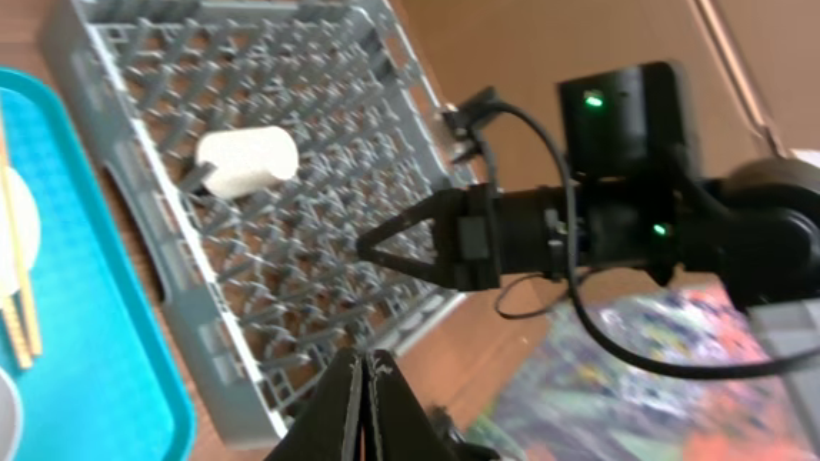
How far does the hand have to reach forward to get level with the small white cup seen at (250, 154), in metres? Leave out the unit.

0.372

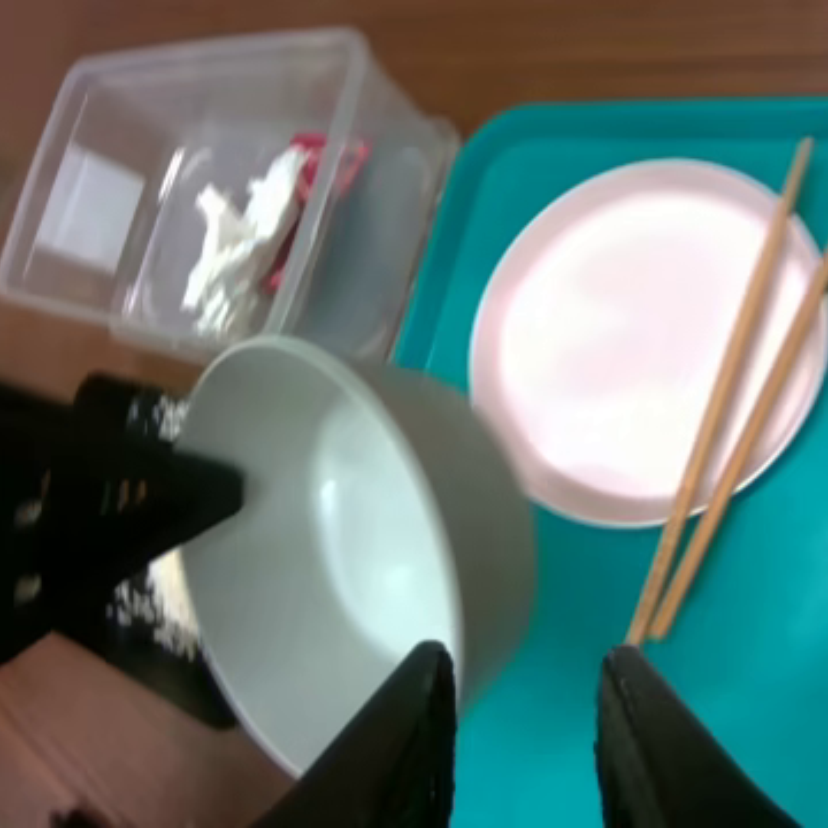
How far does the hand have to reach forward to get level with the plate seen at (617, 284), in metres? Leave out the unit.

0.315

